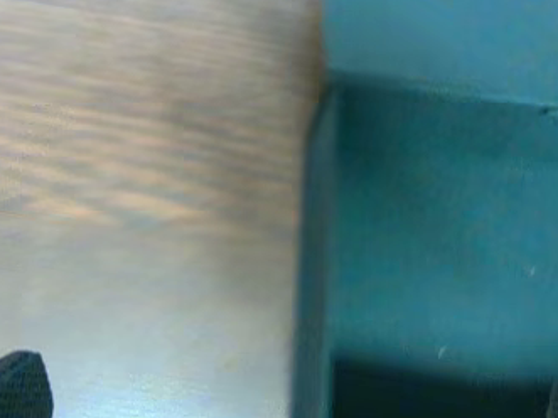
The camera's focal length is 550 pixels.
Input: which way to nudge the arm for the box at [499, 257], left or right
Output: Easy: right.
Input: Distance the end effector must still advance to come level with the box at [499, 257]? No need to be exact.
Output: About 9 in.
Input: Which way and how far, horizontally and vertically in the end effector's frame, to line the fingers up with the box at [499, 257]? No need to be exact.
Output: Go 5 in to the right and 5 in down.
